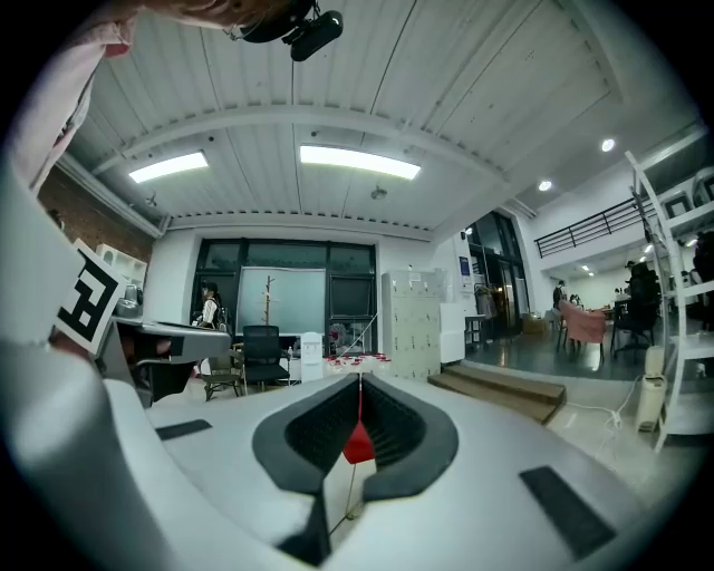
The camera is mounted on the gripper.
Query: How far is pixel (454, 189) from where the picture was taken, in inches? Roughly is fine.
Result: 83 in
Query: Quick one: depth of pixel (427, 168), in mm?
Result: 1810 mm
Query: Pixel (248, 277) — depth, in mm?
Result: 2754 mm
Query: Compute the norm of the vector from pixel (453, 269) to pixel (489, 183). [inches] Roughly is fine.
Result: 78 in
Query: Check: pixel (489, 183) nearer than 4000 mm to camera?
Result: yep
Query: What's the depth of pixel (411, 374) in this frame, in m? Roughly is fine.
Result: 2.37 m
